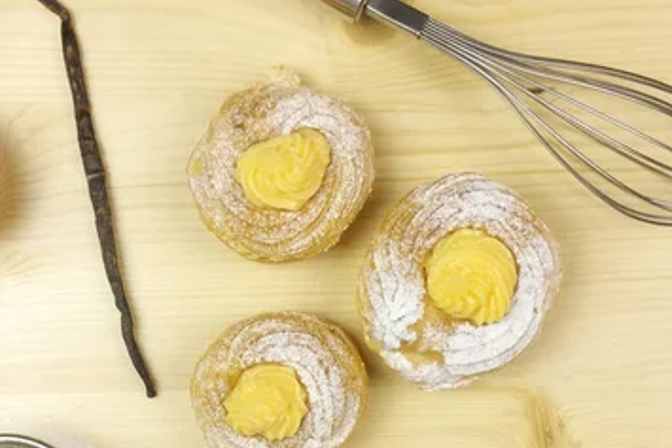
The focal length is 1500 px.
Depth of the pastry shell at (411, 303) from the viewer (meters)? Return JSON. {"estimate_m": 0.465}
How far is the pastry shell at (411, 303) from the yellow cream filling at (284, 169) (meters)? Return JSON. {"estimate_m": 0.057}
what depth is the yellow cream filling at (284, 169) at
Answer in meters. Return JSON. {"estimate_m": 0.463}
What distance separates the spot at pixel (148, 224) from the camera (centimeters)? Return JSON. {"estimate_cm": 50.4}
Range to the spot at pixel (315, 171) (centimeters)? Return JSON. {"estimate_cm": 46.5}
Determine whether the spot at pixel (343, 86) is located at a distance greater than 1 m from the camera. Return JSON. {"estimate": false}
